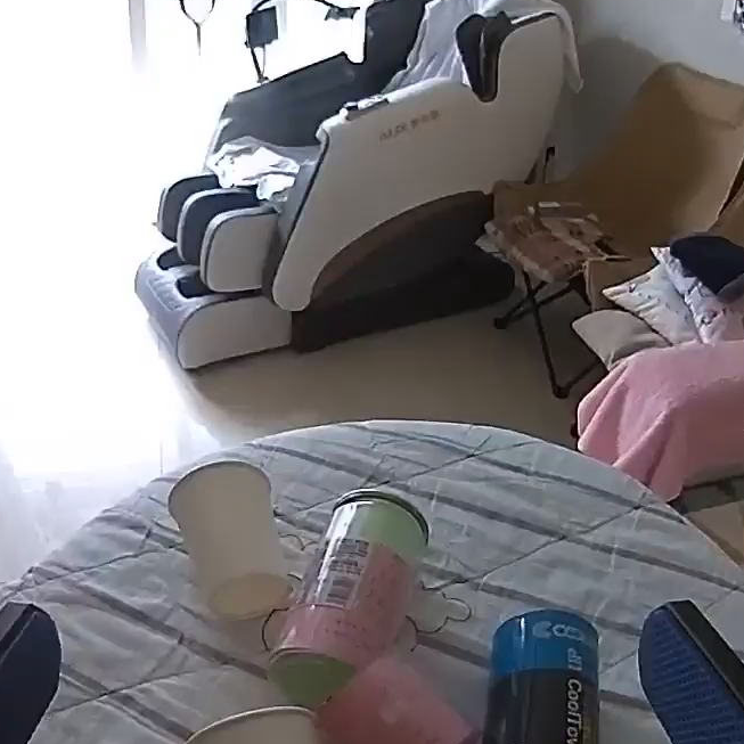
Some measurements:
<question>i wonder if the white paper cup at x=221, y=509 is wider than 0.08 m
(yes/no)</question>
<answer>No</answer>
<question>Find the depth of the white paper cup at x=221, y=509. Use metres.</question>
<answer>Depth: 0.438 m.</answer>
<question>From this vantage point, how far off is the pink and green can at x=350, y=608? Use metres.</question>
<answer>The depth is 0.372 m.</answer>
